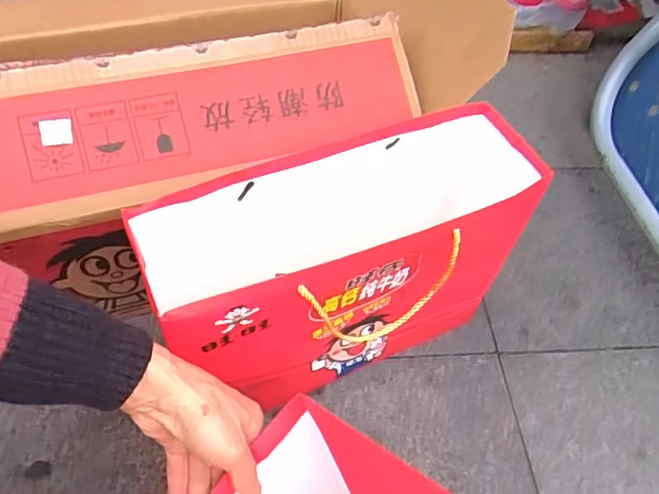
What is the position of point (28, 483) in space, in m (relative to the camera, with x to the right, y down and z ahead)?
(-0.291, 0.227, 0.535)

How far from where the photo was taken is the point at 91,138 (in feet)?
1.625

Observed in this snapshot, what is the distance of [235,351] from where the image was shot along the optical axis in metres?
0.458

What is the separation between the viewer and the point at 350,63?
1.827ft

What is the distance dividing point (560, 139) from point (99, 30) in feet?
2.215

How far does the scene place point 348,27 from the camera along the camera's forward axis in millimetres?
551

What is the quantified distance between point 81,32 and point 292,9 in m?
0.253

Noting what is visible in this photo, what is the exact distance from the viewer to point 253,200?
469 mm

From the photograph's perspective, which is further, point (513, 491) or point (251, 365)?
point (513, 491)

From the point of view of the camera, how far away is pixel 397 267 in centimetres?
47.1

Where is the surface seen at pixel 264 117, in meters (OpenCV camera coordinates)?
(-0.063, -0.126, 0.538)

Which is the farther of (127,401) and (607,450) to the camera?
(607,450)

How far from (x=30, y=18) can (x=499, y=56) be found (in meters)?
0.541

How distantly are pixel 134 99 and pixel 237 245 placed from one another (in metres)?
0.166

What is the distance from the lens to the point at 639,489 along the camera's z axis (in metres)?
0.567

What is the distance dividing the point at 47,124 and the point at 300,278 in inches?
10.68

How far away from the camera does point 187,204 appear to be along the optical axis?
447 mm

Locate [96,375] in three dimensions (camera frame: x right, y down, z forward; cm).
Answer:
(-13.4, 7.4, 32.0)

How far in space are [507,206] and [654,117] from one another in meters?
0.448

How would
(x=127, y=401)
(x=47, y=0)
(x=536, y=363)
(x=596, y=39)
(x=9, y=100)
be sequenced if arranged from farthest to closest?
(x=596, y=39), (x=47, y=0), (x=536, y=363), (x=9, y=100), (x=127, y=401)

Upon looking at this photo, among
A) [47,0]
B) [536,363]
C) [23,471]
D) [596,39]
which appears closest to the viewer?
[23,471]

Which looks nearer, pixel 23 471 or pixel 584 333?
pixel 23 471

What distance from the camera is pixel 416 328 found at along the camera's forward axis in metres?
0.622
